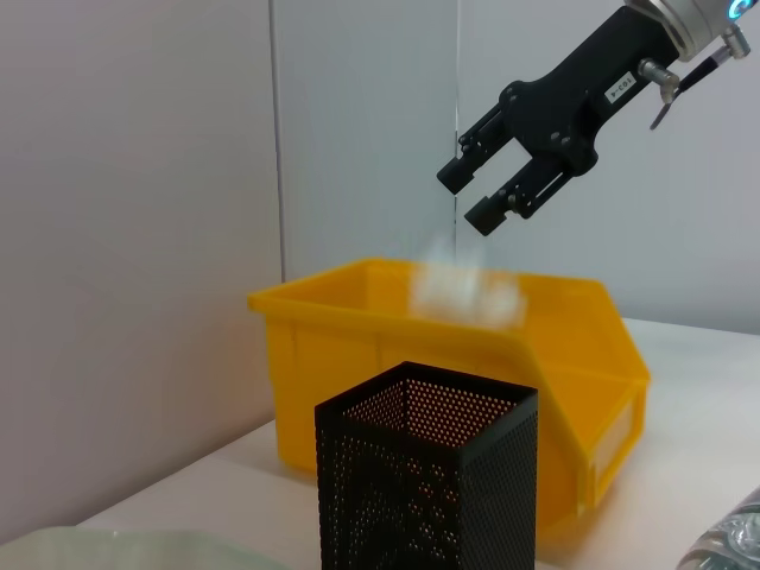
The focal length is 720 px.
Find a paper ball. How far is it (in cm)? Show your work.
Location: (466, 291)
Opposite edges: (413, 277), (521, 293)
Size in the image = sqrt((521 - 413)^2 + (293 - 277)^2) = 109 px
Physical size ≈ 7.9 cm
Distance = focal length * physical size / size in the image = 720 * 7.9 / 109 = 52.2 cm
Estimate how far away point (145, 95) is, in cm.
42.1
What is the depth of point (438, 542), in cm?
27.1
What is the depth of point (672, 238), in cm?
80.2
